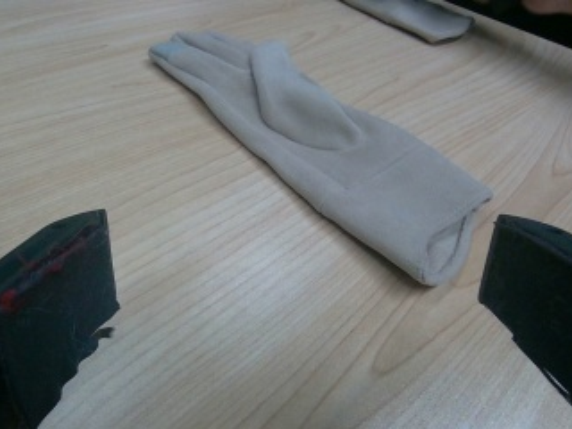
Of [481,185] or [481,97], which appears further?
[481,97]

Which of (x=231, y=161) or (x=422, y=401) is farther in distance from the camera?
(x=231, y=161)

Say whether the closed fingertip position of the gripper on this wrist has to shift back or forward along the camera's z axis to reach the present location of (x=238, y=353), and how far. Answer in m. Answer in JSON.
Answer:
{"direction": "forward", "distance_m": 0.023}

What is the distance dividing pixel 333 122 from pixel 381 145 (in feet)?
0.103

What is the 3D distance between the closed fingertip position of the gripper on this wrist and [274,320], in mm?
48

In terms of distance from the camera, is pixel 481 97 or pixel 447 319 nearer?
pixel 447 319

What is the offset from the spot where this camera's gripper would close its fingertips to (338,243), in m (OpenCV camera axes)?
(0.022, 0.006, 0.067)

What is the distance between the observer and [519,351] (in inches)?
6.12

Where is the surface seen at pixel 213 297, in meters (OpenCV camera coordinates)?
(-0.029, 0.033, 0.151)

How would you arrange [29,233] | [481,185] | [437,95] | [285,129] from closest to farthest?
[29,233]
[481,185]
[285,129]
[437,95]

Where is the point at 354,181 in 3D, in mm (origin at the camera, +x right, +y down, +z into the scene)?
(36, -18, 209)

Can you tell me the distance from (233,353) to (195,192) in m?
0.084

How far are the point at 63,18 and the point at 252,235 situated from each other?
0.274m

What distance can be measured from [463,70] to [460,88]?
35 mm

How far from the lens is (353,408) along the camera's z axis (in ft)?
0.427

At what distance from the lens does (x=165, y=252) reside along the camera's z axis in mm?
162

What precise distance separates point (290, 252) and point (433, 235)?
7.0 centimetres

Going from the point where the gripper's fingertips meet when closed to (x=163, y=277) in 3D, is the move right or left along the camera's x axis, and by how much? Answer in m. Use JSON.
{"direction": "left", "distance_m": 0.052}

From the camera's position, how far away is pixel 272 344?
5.57 inches

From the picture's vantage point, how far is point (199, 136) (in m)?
0.222

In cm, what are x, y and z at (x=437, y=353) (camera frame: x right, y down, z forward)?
(5.7, 5.2, 14.9)

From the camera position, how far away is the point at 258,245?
0.173 meters

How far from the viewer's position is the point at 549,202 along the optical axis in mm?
224

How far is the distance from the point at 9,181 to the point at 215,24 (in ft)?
0.760

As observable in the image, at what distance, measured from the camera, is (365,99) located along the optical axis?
0.916 ft

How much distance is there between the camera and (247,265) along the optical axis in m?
0.164

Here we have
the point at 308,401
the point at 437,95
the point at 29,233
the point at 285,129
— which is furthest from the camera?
the point at 437,95
